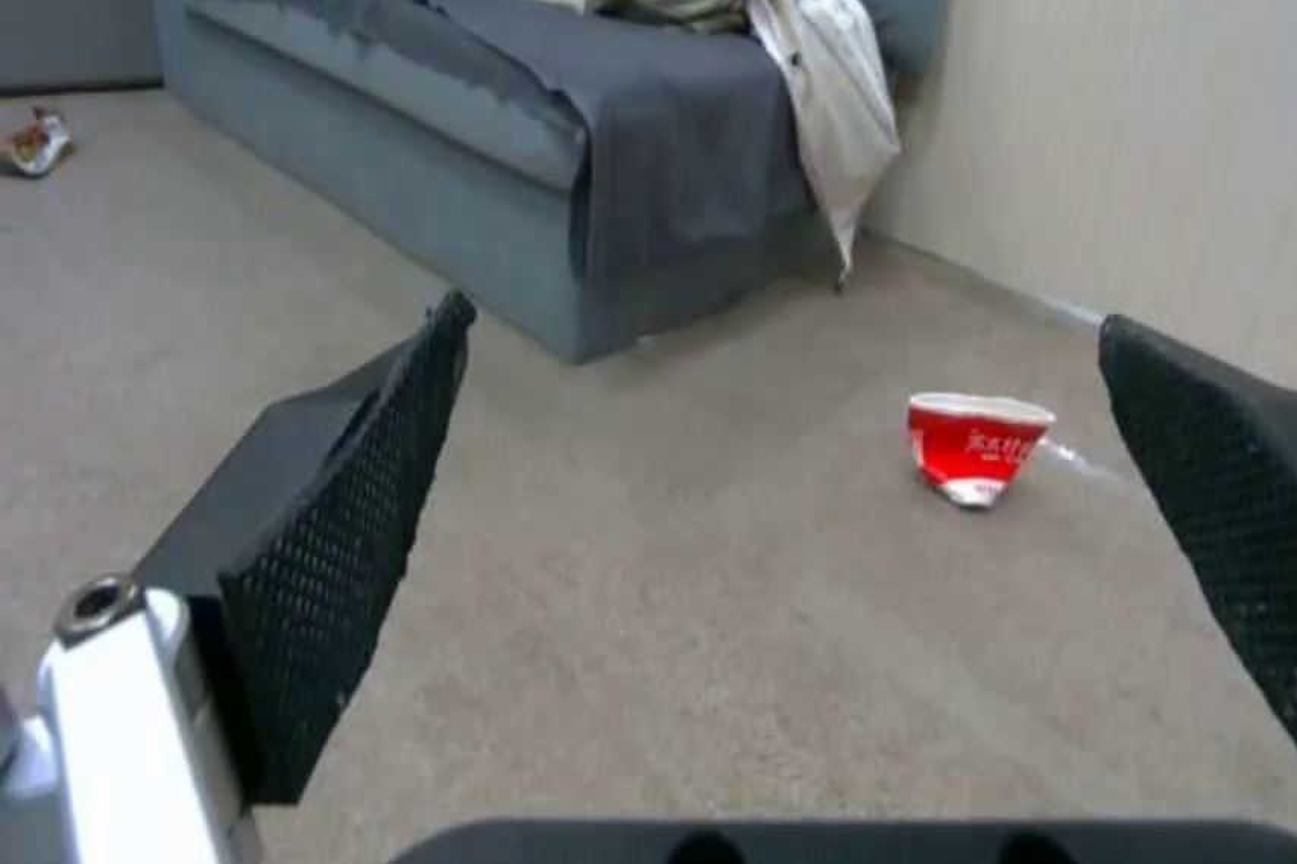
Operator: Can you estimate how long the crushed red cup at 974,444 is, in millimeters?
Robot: About 122 millimeters
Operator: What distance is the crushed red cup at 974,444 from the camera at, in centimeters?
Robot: About 76.8 centimeters
